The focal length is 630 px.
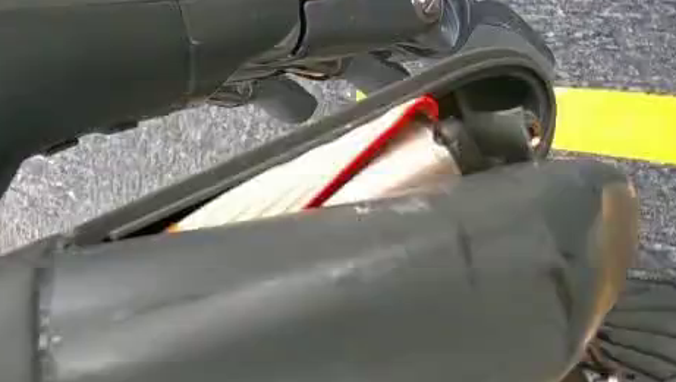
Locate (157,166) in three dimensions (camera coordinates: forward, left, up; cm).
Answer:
(96.7, 26.7, 3.6)

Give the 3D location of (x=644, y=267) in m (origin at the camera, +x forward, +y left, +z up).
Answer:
(0.601, -0.307, -0.076)

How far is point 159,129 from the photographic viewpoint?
0.960 metres

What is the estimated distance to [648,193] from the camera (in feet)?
1.957

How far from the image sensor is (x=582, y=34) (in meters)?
0.626

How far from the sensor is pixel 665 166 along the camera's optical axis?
587 millimetres

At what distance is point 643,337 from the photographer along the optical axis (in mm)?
594

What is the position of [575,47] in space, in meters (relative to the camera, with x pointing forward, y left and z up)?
(0.630, -0.243, 0.147)

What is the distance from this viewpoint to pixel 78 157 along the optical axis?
1.064 m

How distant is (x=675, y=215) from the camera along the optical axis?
583mm

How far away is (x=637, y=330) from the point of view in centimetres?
59.7

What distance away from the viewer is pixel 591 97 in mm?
625
